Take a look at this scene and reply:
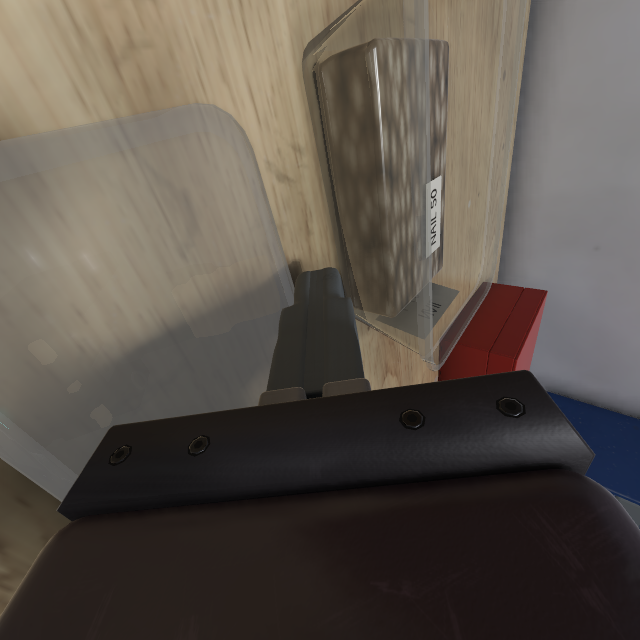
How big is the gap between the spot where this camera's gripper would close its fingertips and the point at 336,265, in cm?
4.6

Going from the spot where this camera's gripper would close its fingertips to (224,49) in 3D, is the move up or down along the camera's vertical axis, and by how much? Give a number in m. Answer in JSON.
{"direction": "up", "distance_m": 0.085}

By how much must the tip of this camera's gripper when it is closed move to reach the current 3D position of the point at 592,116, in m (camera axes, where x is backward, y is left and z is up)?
(-0.227, -0.329, 0.234)

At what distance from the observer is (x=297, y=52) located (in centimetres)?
13.7

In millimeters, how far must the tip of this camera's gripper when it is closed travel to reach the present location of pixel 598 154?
468

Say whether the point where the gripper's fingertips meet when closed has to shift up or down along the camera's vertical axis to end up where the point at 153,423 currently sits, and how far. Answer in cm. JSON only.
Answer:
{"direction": "down", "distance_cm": 3.6}

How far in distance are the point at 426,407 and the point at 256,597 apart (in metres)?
0.040

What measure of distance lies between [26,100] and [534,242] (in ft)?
1.930

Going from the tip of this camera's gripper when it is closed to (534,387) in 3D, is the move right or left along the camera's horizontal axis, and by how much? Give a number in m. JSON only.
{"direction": "right", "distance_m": 0.040}

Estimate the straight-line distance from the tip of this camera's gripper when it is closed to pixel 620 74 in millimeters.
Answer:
467

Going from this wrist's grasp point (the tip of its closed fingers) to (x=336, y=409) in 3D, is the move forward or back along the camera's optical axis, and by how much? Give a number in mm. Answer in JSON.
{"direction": "back", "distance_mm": 88}

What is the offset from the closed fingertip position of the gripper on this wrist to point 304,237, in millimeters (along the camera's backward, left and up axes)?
(-13, 9, 31)

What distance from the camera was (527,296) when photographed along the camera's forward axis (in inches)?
16.80

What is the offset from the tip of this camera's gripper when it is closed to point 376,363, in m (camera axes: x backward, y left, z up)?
(-0.112, -0.046, -0.049)

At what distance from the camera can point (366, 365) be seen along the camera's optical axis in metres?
0.252

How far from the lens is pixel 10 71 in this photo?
7.6cm

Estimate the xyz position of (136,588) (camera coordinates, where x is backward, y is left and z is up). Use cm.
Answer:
(-4.5, 2.6, -3.9)

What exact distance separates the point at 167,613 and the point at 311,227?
0.155 metres

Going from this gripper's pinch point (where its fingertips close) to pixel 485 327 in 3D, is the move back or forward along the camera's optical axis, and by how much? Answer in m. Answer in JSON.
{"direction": "forward", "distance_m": 0.232}

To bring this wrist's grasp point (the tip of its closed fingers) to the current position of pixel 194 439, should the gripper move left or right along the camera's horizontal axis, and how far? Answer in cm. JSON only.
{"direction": "left", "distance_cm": 2.8}
